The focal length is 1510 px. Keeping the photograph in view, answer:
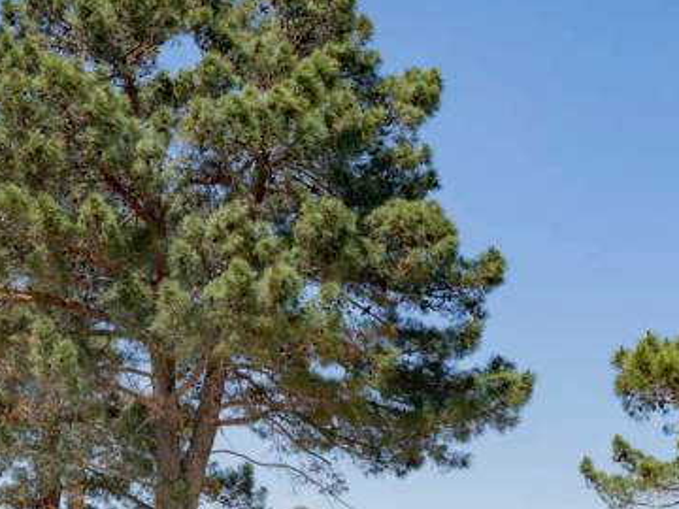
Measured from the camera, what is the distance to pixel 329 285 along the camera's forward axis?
3087 cm

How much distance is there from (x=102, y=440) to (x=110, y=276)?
363 centimetres

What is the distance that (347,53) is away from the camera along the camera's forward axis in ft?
114

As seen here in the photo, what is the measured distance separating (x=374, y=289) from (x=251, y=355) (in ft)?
11.6

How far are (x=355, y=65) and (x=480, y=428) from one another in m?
8.85

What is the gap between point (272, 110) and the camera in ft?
102

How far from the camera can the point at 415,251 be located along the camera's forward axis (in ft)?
106

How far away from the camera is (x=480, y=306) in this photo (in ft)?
113

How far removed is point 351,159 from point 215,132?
3536mm

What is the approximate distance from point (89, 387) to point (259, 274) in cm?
438

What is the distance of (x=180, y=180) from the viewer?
106 feet

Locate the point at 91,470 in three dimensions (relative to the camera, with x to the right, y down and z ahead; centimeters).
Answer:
(-552, 480, 3324)

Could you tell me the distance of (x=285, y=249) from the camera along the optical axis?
30966 millimetres

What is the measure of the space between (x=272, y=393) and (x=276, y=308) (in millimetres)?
4614

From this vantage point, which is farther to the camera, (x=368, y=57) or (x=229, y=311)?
(x=368, y=57)

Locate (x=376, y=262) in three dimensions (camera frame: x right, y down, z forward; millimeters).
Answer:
(774, 181, 32213)

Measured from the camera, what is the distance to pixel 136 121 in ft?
106

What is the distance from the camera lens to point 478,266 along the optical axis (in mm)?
33901

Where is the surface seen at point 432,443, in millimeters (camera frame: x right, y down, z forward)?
(2099, 4286, 34146)

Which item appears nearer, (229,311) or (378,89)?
(229,311)
